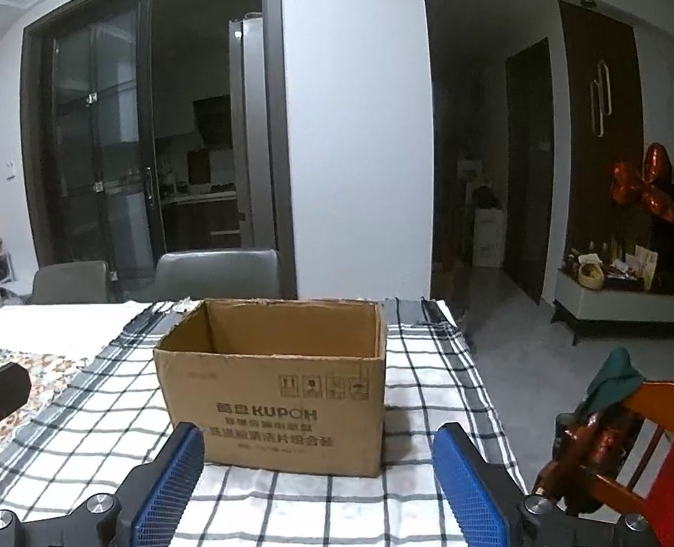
1. Depth estimate for the spot at pixel (543, 58), please. (in cm)
224 centimeters.
2. Say whether the spot at pixel (200, 10) is located less than 500 centimeters from the camera that shot this. True or false?
True.
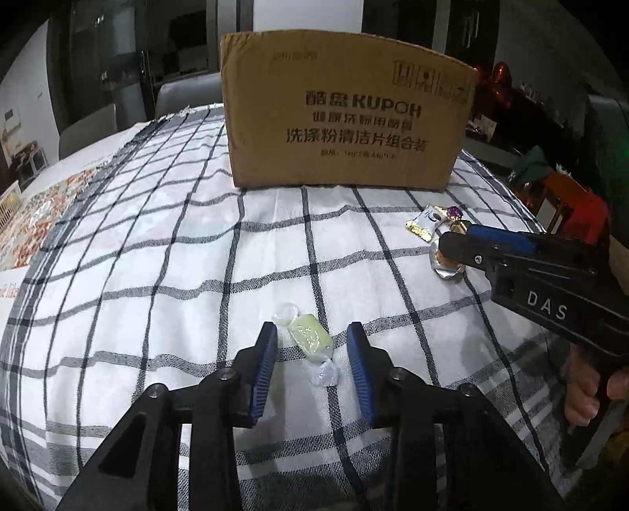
3. Depth estimate for the spot at pixel (340, 313), please. (in cm)
14 centimeters.
4. Say whether the spot at pixel (308, 398) is located less than 5 centimeters from the camera that shot this. True or false?
False.
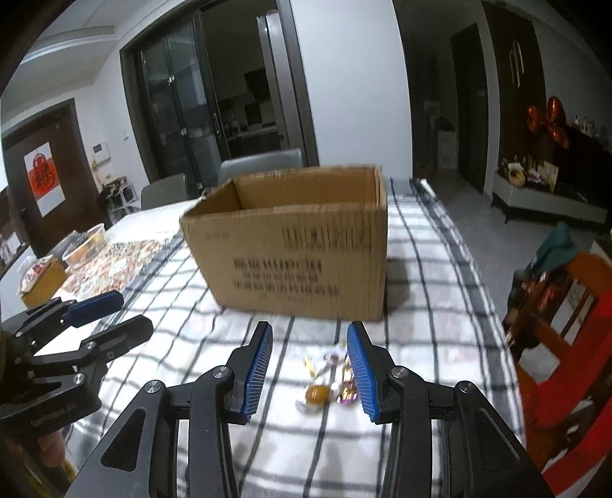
5. Depth estimate for the spot at pixel (268, 230), please. (in cm)
22 centimeters.
6. Say whether the spot at pixel (371, 95) is located less than 300 centimeters from the camera that shot this. True or false?
True.
